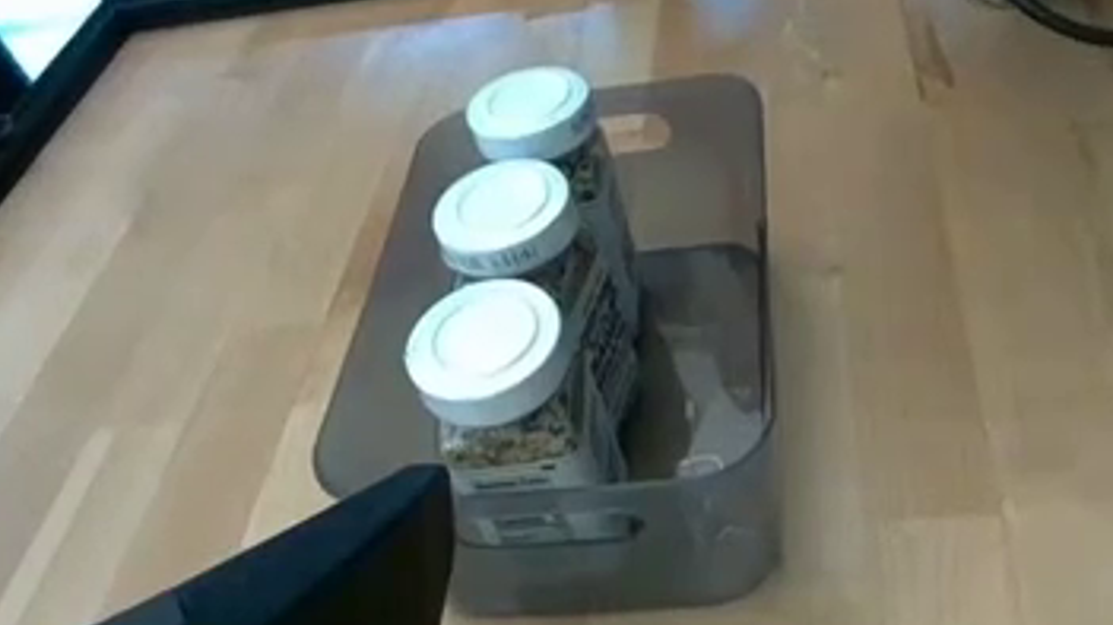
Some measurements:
* **the lid at pixel <486, 360> camera distance:** 27.8cm
* **grip width for the lid at pixel <486, 360>:** 4.2cm
